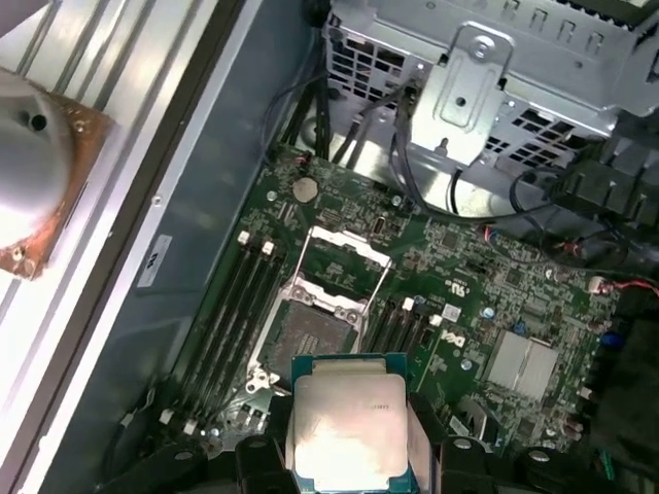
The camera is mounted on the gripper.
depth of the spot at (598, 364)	312 millimetres
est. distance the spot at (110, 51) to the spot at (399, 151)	284 millimetres
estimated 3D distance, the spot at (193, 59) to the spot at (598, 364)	347 millimetres
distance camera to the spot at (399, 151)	269 millimetres
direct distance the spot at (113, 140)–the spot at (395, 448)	343 millimetres
